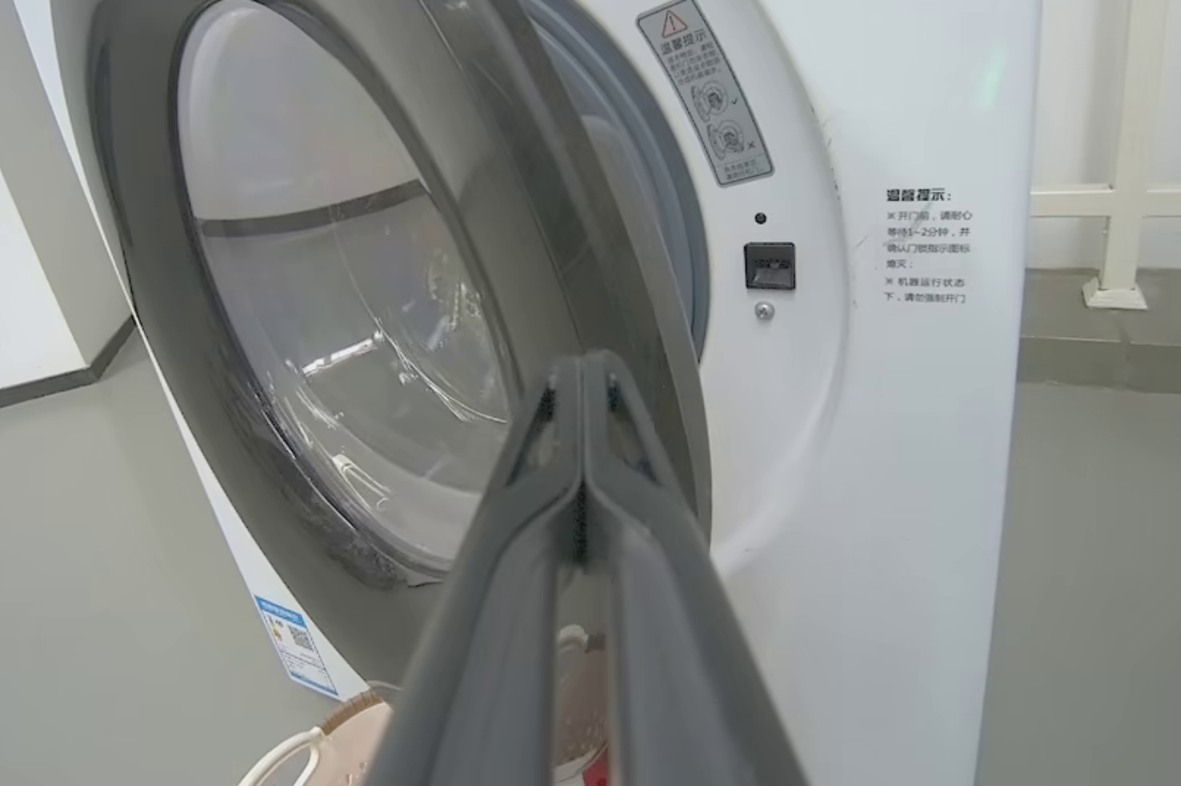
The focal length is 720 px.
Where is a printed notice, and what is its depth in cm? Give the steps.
Pixel: (681, 35)
Endpoints: (664, 6), (752, 177)
Size in pixels = sqrt((752 - 664)^2 + (177 - 6)^2) = 192 px
Actual size ≈ 8.3 cm
Depth = focal length * actual size / size in pixels = 720 * 8.3 / 192 = 31.1 cm
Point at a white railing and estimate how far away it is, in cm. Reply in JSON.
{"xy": [1124, 201], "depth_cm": 103.8}
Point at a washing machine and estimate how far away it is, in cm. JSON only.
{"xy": [452, 123], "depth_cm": 17.1}
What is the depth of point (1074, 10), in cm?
106.3
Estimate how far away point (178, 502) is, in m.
1.17
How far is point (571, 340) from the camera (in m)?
0.17
